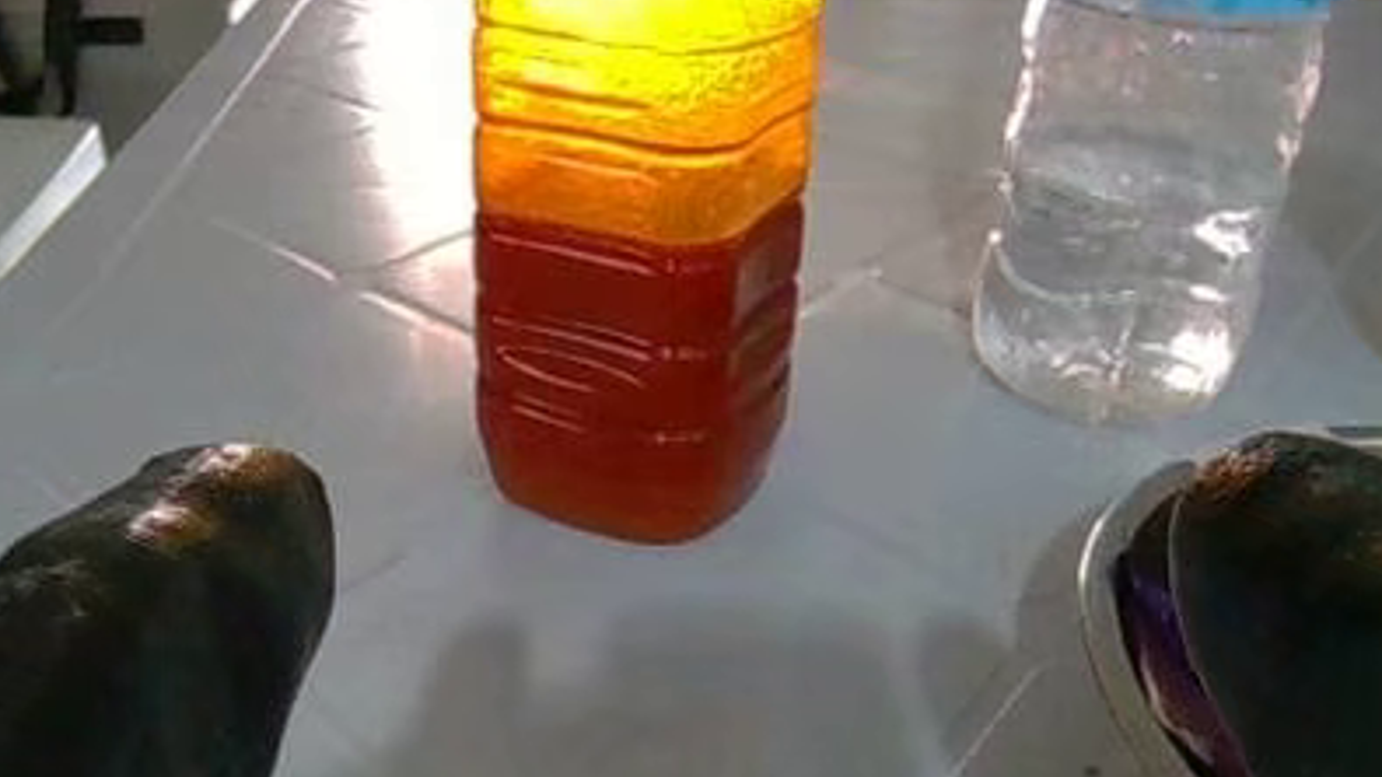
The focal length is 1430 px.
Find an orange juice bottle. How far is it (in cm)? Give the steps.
Pixel: (652, 64)
Edge pixels: (474, 77), (816, 77)
Size in the image = 816 - 474 = 342 px
Physical size ≈ 6.0 cm
Distance = focal length · physical size / size in the image = 1430 · 6.0 / 342 = 25.1 cm
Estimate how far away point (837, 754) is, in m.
0.233
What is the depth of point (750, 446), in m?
0.272
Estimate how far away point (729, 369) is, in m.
0.253
